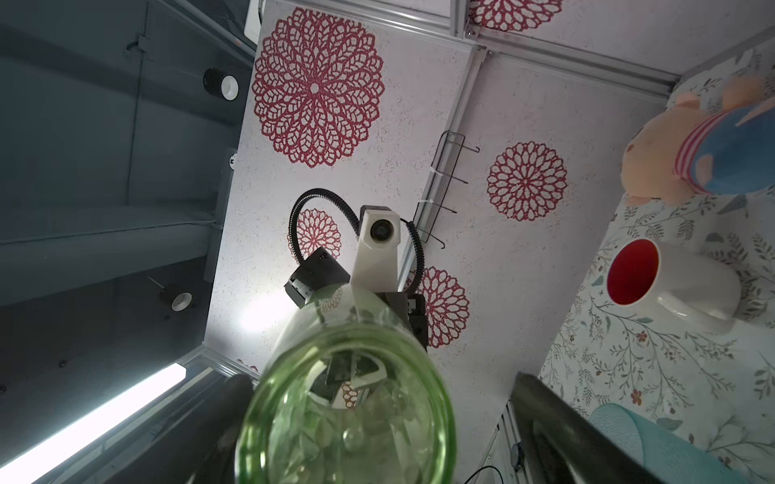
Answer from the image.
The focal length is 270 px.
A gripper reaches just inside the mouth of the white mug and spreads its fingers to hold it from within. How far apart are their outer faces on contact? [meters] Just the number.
0.077

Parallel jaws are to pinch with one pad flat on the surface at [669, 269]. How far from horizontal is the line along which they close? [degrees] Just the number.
2

